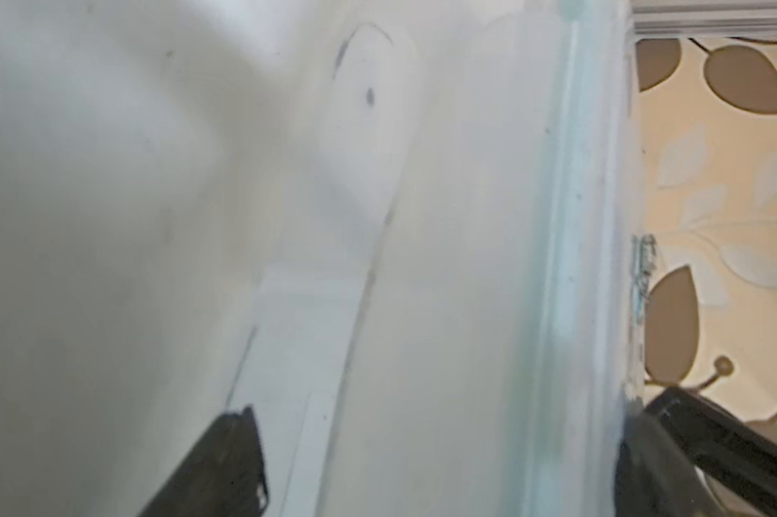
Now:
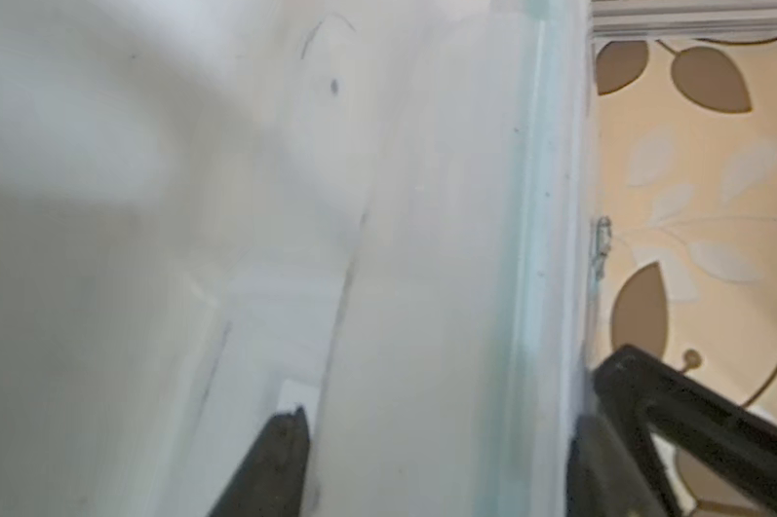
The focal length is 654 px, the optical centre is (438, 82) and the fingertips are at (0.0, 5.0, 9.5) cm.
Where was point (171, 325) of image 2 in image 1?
[199, 329]
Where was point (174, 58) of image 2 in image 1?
[211, 52]
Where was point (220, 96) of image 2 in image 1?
[257, 93]
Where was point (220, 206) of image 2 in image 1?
[257, 209]
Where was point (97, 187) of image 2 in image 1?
[132, 188]
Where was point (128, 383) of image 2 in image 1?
[160, 392]
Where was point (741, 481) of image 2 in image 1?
out of view
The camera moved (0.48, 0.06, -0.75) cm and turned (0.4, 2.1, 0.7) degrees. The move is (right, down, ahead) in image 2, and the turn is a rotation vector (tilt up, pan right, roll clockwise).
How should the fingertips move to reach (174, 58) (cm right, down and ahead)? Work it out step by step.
Match in image 1: (211, 52)
Lens distortion: small
Without the rotation = (211, 52) rotated by (-0.4, -2.1, -0.7) degrees = (184, 59)
Disparity in x = 184 − 174 = 10 px
Pixels from centre = 184 − 438 = -254 px
Depth = (focal length × move right − pixels from centre × move ahead) ÷ disparity = (654 × 0.48 − (-254) × (-0.75)) ÷ 10 = (313.92 − 190.5) ÷ 10 = 123.42 ÷ 10 = 12.3 cm
Right of the camera = (x − centre x) × depth ÷ focal length = (174 − 438) × 12.3 ÷ 654 = -5.0 cm
Down from the camera = (y − centre y) × depth ÷ focal length = (58 − 82) × 12.3 ÷ 654 = -0.5 cm
From the fingertips = (right, down, depth) − fingertips = (-5.0, -0.5, 12.3) − (0.0, 5.0, 9.5) = (-5.0, -5.5, 2.8) cm
Is that point where the fingertips would close? no
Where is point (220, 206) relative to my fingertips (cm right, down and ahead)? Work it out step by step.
Match in image 1: (257, 209)
Lens distortion: small, but non-square pixels can throw off triangulation
Estimated depth ≈ 13.3 cm
Right of the camera = (x − centre x) × depth ÷ focal length = (220 − 438) × 13.3 ÷ 654 = -4.4 cm
Down from the camera = (y − centre y) × depth ÷ focal length = (206 − 82) × 13.3 ÷ 654 = 2.5 cm
From the fingertips = (right, down, depth) − fingertips = (-4.4, 2.5, 13.3) − (0.0, 5.0, 9.5) = (-4.4, -2.5, 3.8) cm
Is that point where the fingertips would close? no
